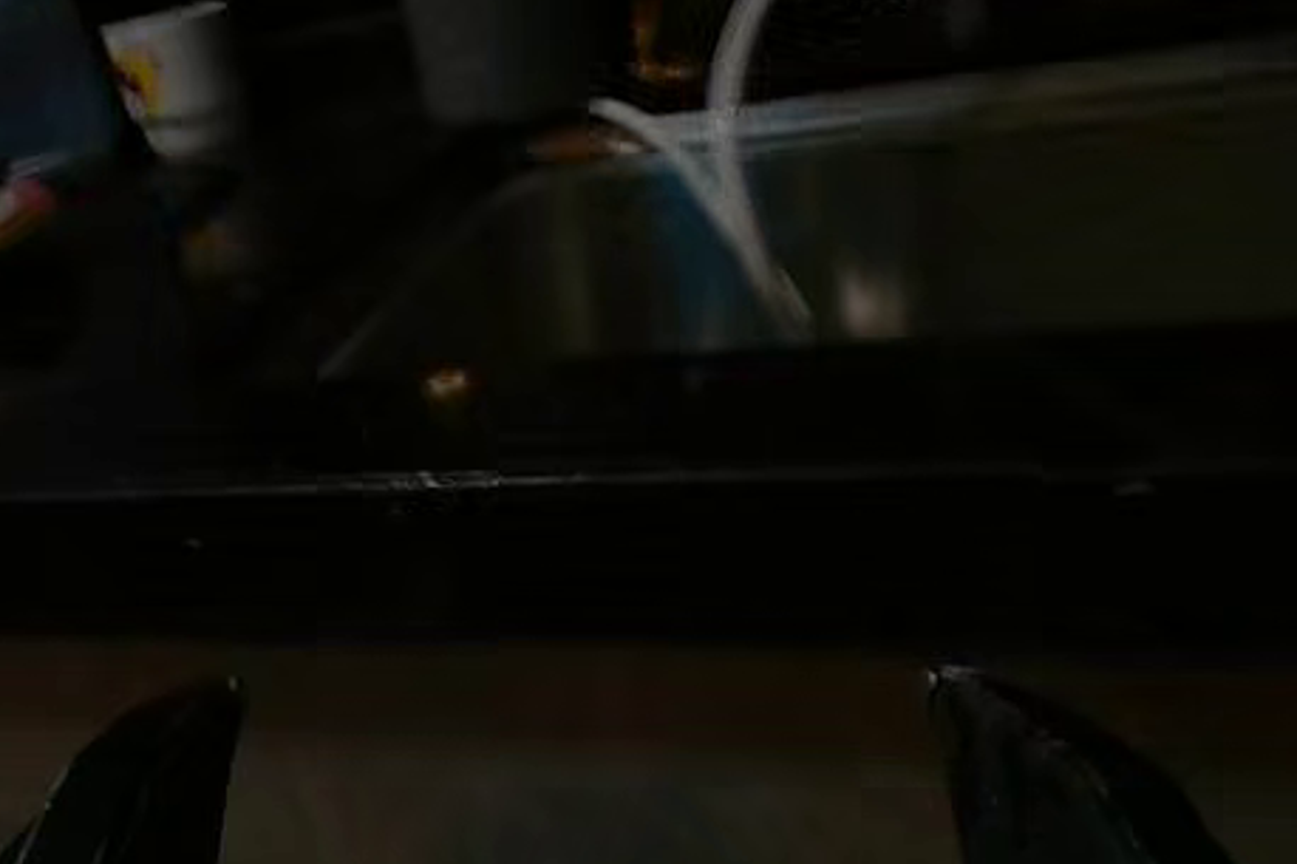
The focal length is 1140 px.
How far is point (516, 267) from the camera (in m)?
0.643
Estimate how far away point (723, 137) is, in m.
0.505
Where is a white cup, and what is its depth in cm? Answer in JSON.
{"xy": [174, 58], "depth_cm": 73.0}
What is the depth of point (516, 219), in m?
0.646
